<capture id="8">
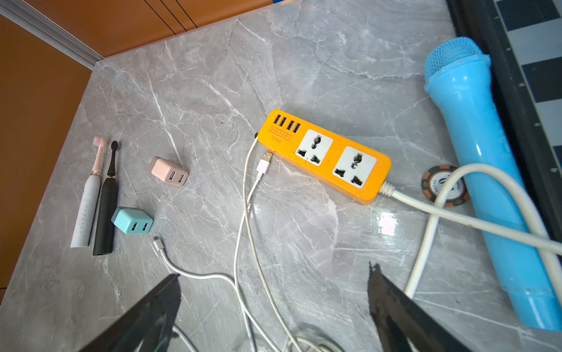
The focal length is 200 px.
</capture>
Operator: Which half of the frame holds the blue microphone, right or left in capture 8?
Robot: right
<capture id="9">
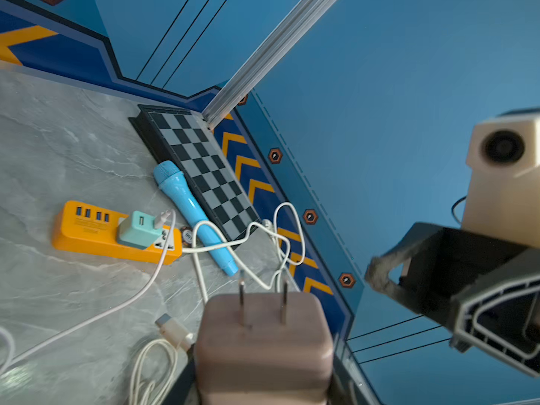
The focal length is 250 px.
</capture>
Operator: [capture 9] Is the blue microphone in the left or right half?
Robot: left
